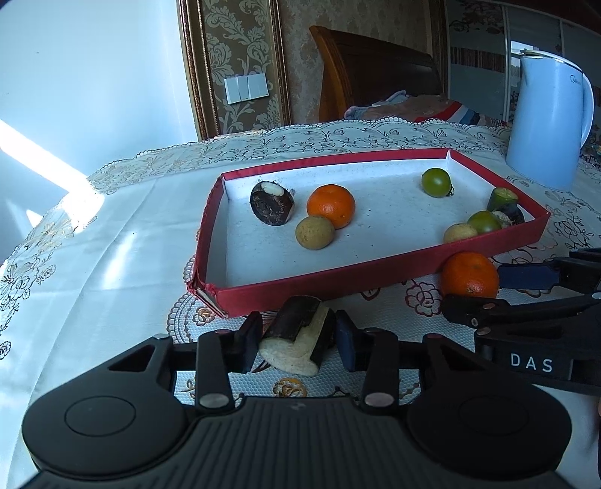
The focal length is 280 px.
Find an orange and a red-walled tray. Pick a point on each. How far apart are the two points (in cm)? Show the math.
Orange: at (332, 202), depth ≈ 24.0 cm
Red-walled tray: at (249, 265), depth ≈ 22.5 cm
Gap in the image plane ≈ 8.8 cm
Depth gap = 24.0 - 22.5 = 1.5 cm
Straight-line distance = sqrt(gap in the image plane^2 + depth gap^2) = sqrt(8.8^2 + 1.5^2) = 8.9 cm
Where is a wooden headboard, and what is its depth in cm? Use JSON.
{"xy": [364, 70], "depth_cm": 117.1}
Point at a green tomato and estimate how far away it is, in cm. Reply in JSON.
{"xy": [435, 179], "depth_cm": 27.8}
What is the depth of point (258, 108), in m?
0.910
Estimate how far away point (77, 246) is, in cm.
27.8
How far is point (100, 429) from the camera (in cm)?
4.1
